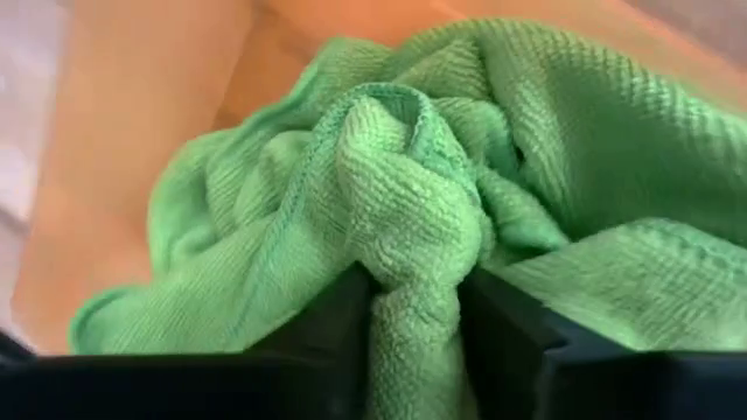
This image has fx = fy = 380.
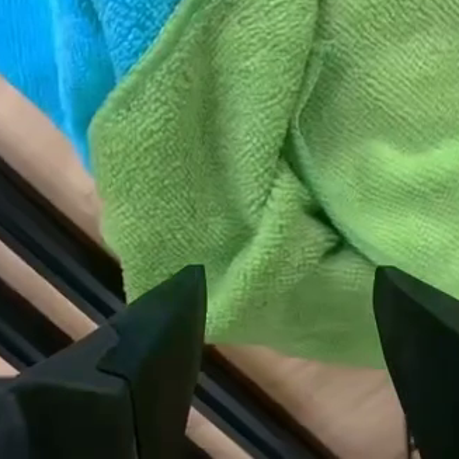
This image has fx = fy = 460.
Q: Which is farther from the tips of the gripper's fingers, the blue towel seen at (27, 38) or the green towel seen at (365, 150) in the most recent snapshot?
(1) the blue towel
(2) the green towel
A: (1)
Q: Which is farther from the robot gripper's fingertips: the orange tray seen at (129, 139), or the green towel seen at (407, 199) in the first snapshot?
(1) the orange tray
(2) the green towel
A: (1)
